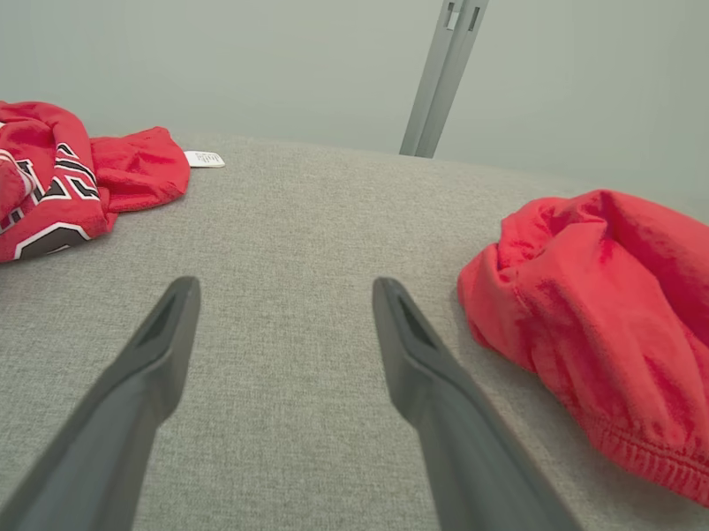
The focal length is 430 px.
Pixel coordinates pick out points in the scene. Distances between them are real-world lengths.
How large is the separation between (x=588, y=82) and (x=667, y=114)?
0.606 feet

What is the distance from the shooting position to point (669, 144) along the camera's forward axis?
3.004 feet

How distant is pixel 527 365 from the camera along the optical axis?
0.223 m

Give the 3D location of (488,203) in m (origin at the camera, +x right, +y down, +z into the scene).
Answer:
(0.112, -0.052, 0.393)

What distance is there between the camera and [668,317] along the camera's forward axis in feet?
0.703

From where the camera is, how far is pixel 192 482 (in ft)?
0.509

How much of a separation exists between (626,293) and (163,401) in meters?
0.210

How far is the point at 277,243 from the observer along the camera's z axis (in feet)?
0.906

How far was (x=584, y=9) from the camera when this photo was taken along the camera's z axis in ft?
2.368

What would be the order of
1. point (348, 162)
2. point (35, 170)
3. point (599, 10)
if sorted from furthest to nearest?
1. point (599, 10)
2. point (348, 162)
3. point (35, 170)

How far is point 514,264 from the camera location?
243mm

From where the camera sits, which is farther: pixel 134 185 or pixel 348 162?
pixel 348 162

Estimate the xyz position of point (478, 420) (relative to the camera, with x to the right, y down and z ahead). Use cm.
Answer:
(2.1, 2.6, 7.7)

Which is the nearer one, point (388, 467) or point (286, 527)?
point (286, 527)

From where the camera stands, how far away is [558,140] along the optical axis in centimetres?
86.5

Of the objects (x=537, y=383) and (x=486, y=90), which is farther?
(x=486, y=90)

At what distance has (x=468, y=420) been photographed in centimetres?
7.7

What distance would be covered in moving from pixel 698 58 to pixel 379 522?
0.961 meters

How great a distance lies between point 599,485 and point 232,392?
16.4cm

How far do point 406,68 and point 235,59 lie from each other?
276 mm

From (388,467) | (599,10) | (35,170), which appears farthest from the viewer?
(599,10)

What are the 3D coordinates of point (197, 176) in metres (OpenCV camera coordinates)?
(-0.122, -0.070, 0.325)

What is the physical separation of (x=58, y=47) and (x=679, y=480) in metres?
0.788
